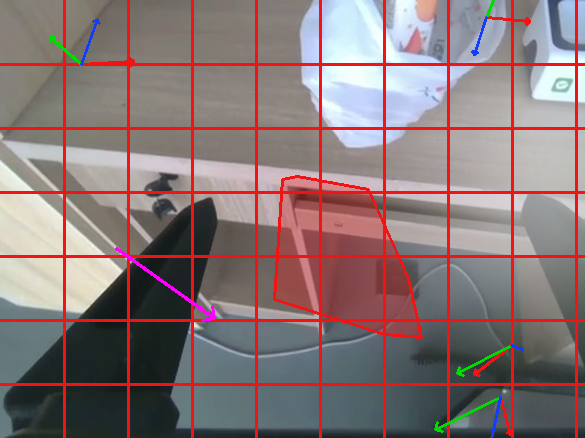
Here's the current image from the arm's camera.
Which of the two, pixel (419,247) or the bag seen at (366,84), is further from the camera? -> Pixel (419,247).
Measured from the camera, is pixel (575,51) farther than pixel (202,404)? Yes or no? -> No.
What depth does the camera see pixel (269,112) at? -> Around 460 millimeters.
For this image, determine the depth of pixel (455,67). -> Around 350 millimeters.
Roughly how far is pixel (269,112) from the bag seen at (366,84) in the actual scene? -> Around 143 millimeters.
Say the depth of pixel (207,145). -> Around 442 millimeters.
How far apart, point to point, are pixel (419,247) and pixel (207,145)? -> Around 840 millimeters.
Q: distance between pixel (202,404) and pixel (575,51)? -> Around 1008 millimeters.
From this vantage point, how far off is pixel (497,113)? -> Around 428 millimeters.
